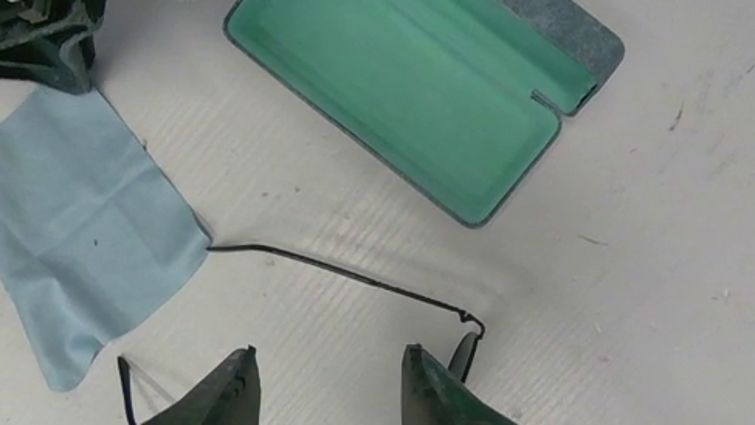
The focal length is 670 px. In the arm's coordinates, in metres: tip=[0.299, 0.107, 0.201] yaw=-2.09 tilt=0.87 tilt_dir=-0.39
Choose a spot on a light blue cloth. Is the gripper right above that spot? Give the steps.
Light blue cloth: pixel (79, 217)
Going straight down, the gripper lands at: (391, 314)
Offset right in the image ≈ -0.167 m
Offset up in the image ≈ 0.051 m
Image right, in the arm's axes = (cos(yaw), sin(yaw)) = (cos(-2.09), sin(-2.09)) = (-0.496, -0.868)
Image up, in the arm's axes = (-sin(yaw), cos(yaw)) = (0.868, -0.496)
Move = offset right × image right + offset up × image up = -0.167 × (-0.496, -0.868) + 0.051 × (0.868, -0.496) = (0.127, 0.120) m
Goal = tip + move = (0.299, 0.107) + (0.127, 0.120) = (0.426, 0.227) m
Distance to move = √(0.127² + 0.120²) = 0.175 m
Lined up (within 0.02 m)? 0.175 ≥ 0.02, so no
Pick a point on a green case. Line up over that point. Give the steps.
Green case: pixel (394, 16)
Going straight down, the gripper lands at: (391, 314)
Offset right in the image ≈ 0.001 m
Offset up in the image ≈ 0.147 m
Image right, in the arm's axes = (cos(yaw), sin(yaw)) = (cos(-2.09), sin(-2.09)) = (-0.496, -0.868)
Image up, in the arm's axes = (-sin(yaw), cos(yaw)) = (0.868, -0.496)
Move = offset right × image right + offset up × image up = 0.001 × (-0.496, -0.868) + 0.147 × (0.868, -0.496) = (0.127, -0.074) m
Goal = tip + move = (0.299, 0.107) + (0.127, -0.074) = (0.426, 0.033) m
Distance to move = √(0.127² + (-0.074)²) = 0.147 m
Lined up before the move (within 0.02 m)? 0.147 ≥ 0.02, so no
